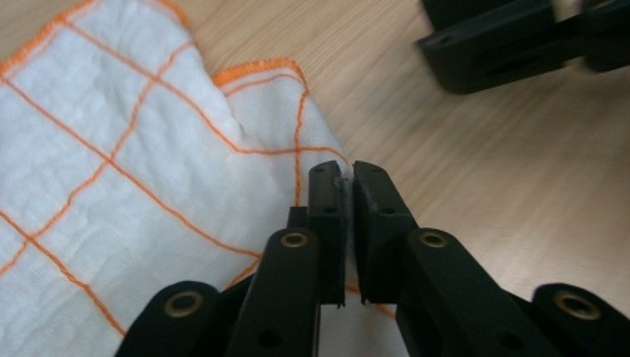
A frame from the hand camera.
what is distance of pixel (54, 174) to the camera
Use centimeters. 15.1 cm.
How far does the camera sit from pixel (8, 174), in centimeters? 15.2 cm.
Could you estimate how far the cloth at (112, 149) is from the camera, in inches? 6.1 in.
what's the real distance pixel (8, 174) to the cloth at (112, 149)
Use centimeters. 5.0 cm.
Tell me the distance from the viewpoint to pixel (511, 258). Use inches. 4.9 in.
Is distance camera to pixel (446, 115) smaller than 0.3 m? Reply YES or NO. YES.
